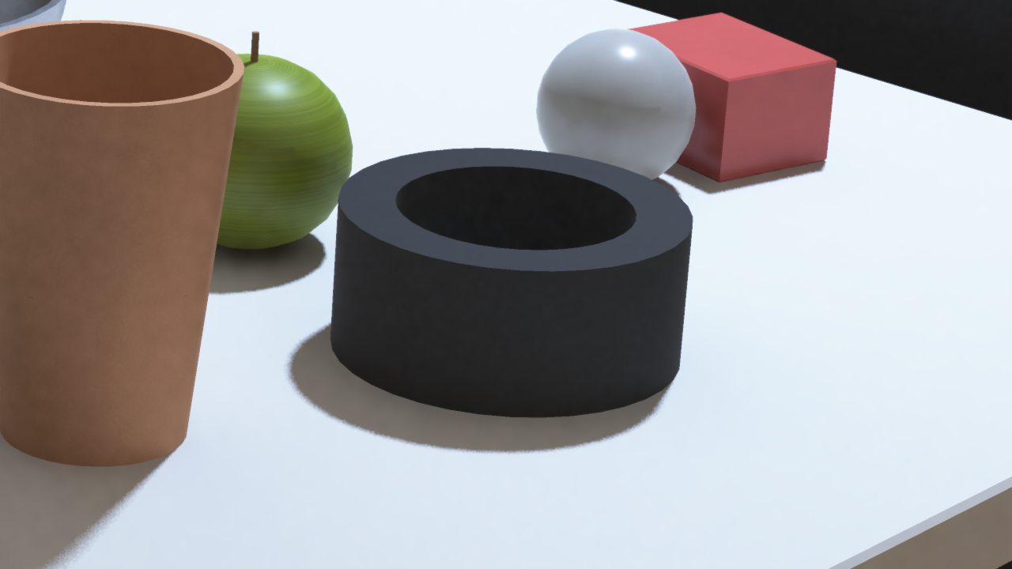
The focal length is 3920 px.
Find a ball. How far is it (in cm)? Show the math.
Position in the image: (617, 102)
Endpoints: (542, 78), (694, 118)
Span in pixels = √((694 − 542)² + (118 − 78)²) = 157 px
Physical span ≈ 5.5 cm
Distance = focal length × physical span ÷ span in pixels = 3920 × 5.5 ÷ 157 = 137.3 cm
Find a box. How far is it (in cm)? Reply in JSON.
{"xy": [749, 96], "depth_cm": 140.5}
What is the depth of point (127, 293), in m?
1.116
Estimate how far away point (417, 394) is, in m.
1.200
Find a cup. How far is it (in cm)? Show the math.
Position in the image: (107, 232)
Endpoints: (122, 21), (122, 465)
Span in pixels = 465 − 21 = 444 px
Physical span ≈ 13.2 cm
Distance = focal length × physical span ÷ span in pixels = 3920 × 13.2 ÷ 444 = 116.5 cm
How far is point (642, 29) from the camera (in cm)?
144.4
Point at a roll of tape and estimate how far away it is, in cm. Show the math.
Position in the image: (504, 301)
Endpoints: (334, 267), (686, 298)
Span in pixels = √((686 − 334)² + (298 − 267)²) = 353 px
Physical span ≈ 11.0 cm
Distance = focal length × physical span ÷ span in pixels = 3920 × 11.0 ÷ 353 = 122.2 cm
